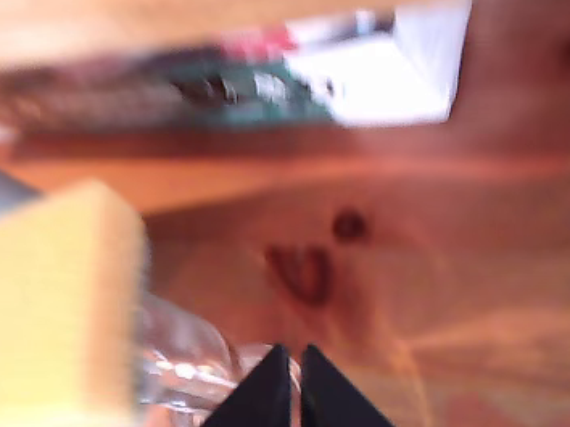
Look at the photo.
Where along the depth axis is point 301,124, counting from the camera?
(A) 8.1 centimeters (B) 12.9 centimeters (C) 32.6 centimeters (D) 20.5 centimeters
(C) 32.6 centimeters
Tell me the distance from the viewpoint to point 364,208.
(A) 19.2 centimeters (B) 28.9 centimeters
(B) 28.9 centimeters
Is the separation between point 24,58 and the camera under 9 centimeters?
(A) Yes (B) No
(B) No
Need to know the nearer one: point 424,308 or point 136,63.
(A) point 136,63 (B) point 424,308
(B) point 424,308
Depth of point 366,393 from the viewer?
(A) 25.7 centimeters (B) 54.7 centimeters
(A) 25.7 centimeters
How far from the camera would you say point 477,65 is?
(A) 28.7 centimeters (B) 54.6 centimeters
(A) 28.7 centimeters
